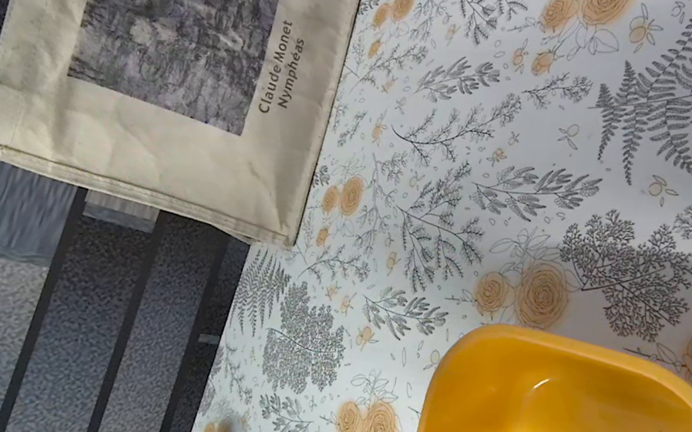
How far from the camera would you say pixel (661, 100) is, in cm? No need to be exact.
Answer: 28 cm
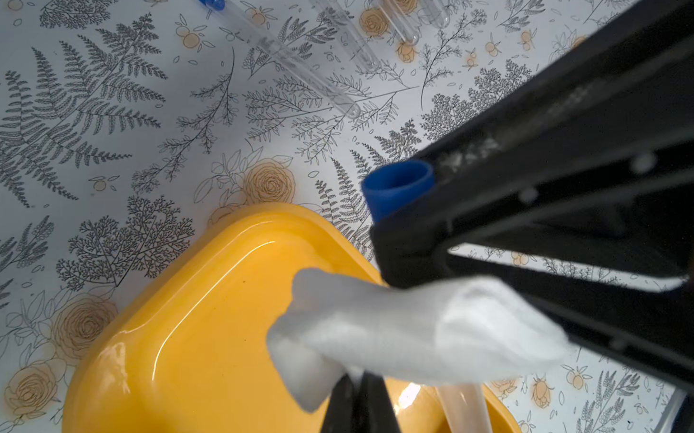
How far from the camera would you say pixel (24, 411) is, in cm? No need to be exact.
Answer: 21 cm
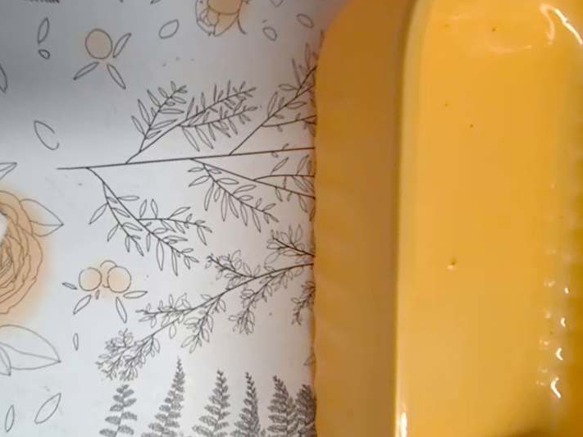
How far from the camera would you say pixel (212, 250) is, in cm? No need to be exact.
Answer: 21 cm
